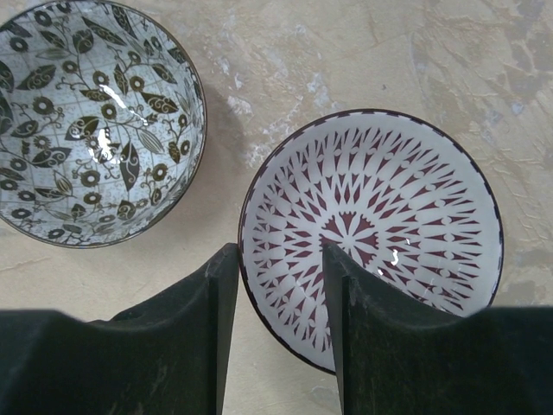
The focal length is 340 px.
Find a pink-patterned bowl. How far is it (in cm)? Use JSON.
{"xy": [375, 181], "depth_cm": 18.1}
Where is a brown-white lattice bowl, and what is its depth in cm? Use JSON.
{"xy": [102, 107], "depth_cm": 20.2}
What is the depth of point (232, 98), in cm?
21.5
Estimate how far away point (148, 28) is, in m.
0.162
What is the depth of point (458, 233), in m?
0.163
